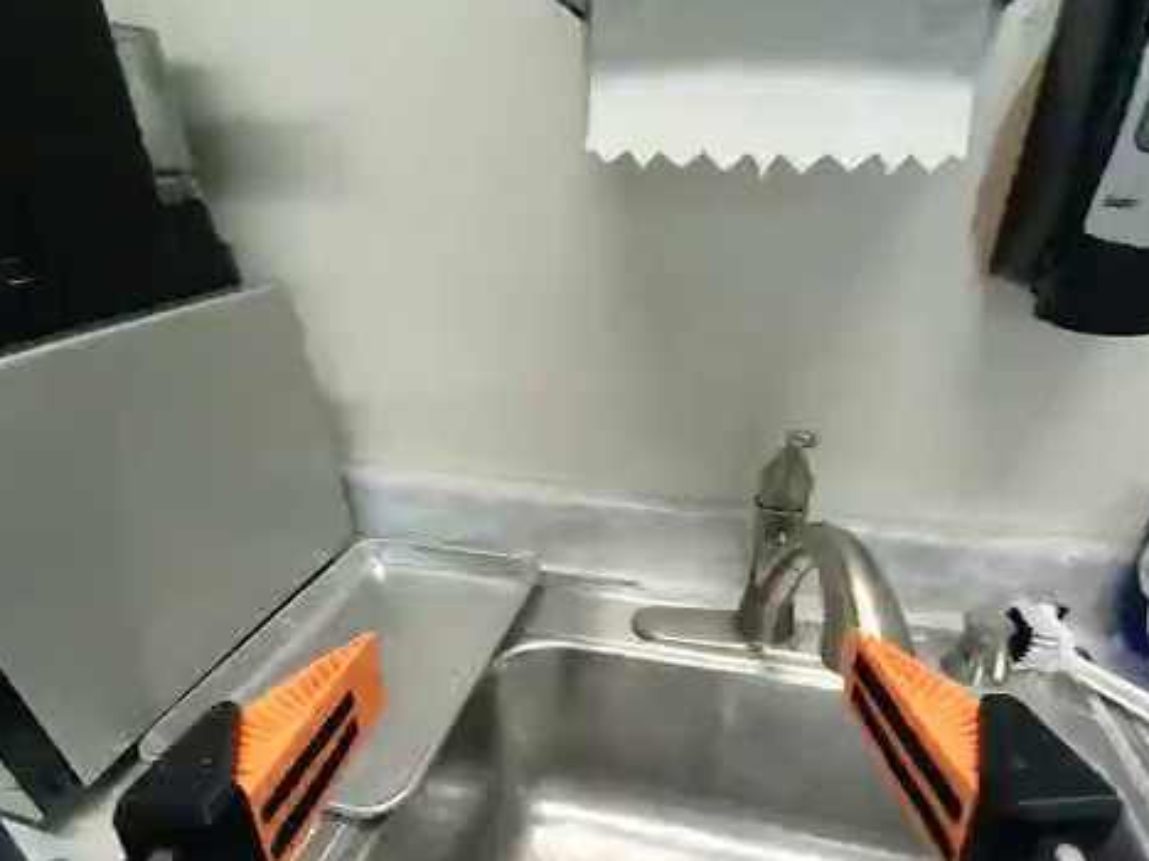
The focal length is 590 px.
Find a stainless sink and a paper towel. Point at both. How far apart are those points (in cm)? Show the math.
Stainless sink: pixel (596, 763), depth ≈ 63.6 cm
Paper towel: pixel (783, 45), depth ≈ 29.3 cm
Offset in the image plane ≈ 51.8 cm
Depth offset = 63.6 − 29.3 = 34.3 cm
Total distance = √(offset in the image plane² + depth offset²) = √(51.8² + 34.3²) = 62.1 cm
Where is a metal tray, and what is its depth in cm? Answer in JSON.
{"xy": [441, 613], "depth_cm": 62.2}
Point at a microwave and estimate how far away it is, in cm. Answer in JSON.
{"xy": [134, 537], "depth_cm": 43.0}
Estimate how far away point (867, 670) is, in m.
0.165
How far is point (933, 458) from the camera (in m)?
0.573
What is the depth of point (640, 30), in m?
0.301
